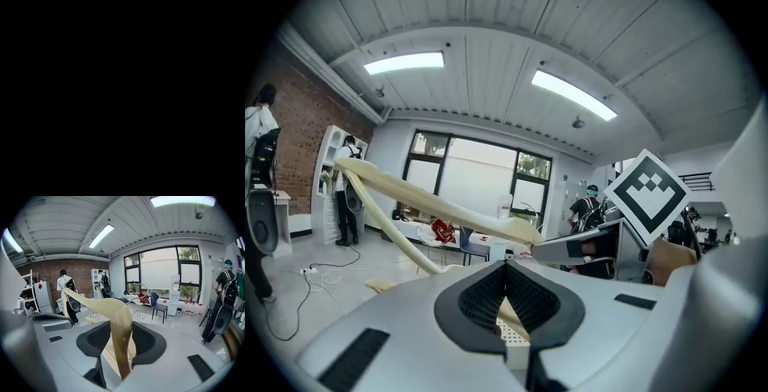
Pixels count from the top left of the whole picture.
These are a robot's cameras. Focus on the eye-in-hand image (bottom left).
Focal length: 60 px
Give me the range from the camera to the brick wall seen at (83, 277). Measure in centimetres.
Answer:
Roughly 270.7 cm from the viewpoint.
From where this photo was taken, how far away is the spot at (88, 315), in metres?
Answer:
Estimated at 2.082 m.
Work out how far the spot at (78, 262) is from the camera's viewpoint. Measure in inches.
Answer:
Around 93.9 in.
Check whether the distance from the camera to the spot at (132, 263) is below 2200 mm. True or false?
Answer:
false
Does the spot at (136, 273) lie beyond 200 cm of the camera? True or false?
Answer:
true
